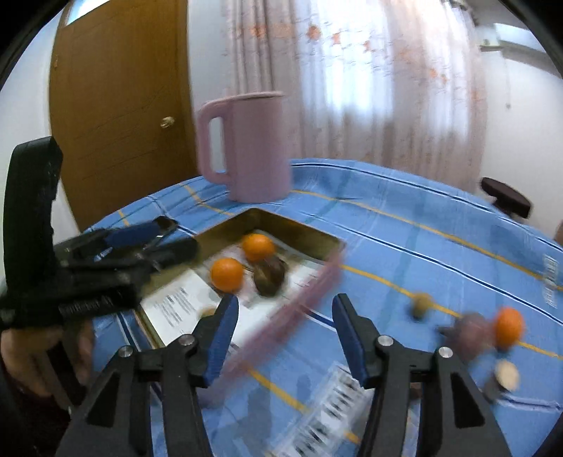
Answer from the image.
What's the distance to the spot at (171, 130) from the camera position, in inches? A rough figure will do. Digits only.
33
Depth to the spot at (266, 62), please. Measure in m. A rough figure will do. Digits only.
0.72
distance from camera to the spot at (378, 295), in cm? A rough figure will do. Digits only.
21
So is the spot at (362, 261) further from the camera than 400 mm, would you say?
No
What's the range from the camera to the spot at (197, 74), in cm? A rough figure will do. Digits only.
72
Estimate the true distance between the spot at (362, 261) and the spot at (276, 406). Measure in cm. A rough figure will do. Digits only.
19
